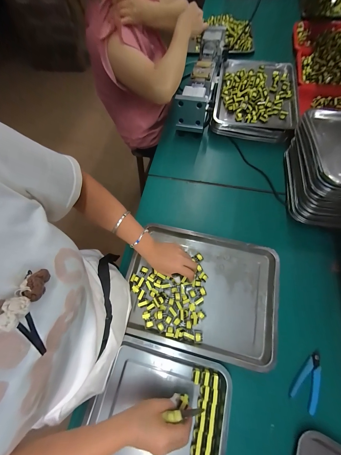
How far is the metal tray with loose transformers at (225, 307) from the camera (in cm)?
48.9
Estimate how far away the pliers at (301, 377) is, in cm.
41.0
